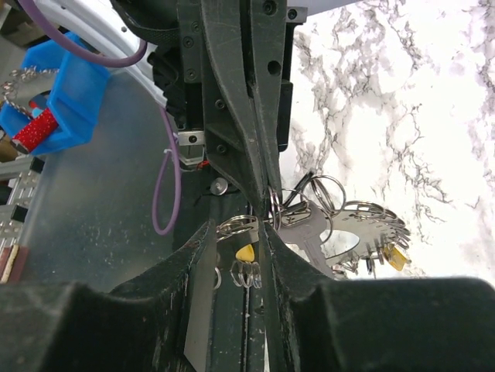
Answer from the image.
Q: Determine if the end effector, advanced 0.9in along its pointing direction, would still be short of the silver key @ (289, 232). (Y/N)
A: N
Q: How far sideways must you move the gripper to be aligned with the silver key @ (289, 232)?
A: right: 2.9cm
